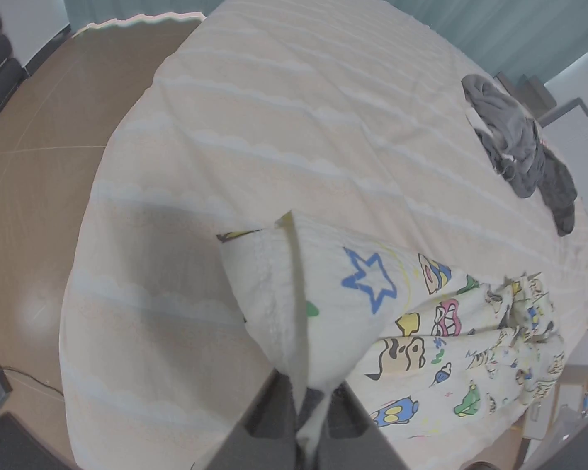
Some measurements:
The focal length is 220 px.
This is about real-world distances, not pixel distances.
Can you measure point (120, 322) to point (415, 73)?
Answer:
60.4 centimetres.
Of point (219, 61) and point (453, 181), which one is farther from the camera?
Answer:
Point (453, 181).
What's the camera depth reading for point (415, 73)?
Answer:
35.3 centimetres.
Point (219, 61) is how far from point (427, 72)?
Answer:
46.9 centimetres.
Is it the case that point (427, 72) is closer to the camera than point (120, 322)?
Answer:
No.
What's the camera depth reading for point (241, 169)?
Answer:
18.4 centimetres.
